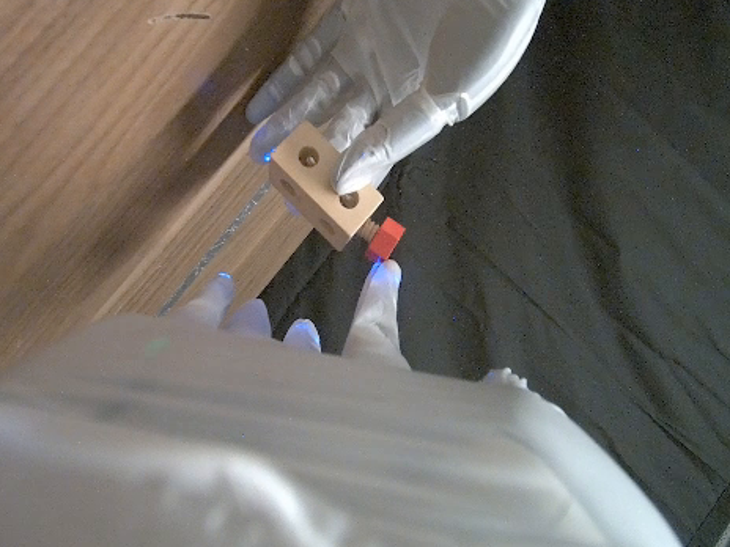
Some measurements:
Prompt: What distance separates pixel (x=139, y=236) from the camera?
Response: 24.0 centimetres

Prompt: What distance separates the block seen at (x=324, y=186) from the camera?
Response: 20.1 centimetres

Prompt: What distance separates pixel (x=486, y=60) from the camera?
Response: 18.6 centimetres

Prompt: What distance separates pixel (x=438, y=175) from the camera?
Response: 68.3 centimetres

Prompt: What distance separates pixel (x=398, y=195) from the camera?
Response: 66.6 centimetres

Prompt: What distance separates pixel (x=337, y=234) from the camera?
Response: 20.7 centimetres

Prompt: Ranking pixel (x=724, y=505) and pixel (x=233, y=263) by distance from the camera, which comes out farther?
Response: pixel (x=724, y=505)

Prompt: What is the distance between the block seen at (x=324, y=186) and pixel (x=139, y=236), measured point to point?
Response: 14.9 centimetres

